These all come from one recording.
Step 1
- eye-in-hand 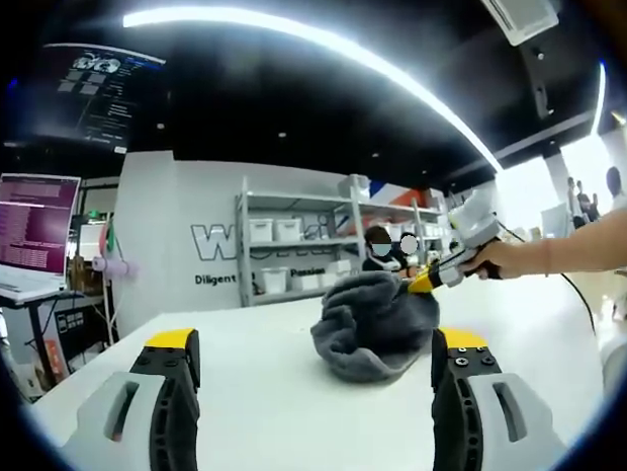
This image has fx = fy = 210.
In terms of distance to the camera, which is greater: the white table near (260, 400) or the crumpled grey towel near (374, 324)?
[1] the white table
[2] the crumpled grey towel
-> 2
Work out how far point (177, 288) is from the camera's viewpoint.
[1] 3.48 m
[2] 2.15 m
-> 2
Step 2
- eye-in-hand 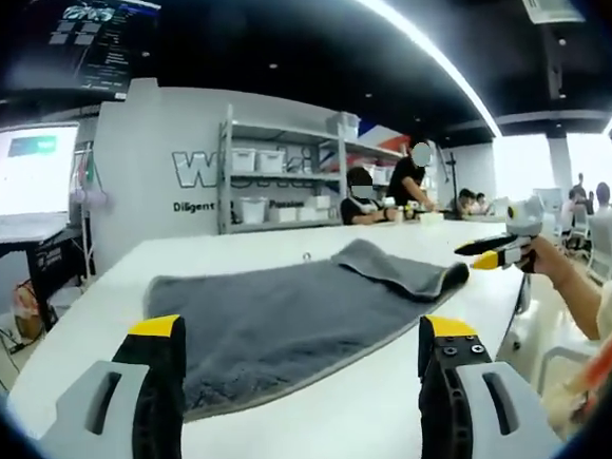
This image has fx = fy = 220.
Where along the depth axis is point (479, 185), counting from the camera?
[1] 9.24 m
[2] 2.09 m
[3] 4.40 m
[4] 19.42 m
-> 3
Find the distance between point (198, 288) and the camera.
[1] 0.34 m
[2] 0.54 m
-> 1
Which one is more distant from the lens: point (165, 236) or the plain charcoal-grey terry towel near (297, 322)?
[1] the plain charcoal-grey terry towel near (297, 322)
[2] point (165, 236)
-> 2
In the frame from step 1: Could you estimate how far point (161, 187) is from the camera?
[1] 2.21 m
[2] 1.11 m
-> 1
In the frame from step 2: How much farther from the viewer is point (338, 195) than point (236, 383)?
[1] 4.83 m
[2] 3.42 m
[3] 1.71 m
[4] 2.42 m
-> 2
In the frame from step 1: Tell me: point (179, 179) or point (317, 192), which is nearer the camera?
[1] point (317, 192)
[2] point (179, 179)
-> 2
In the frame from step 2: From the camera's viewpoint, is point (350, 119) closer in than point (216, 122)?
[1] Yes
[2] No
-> 2
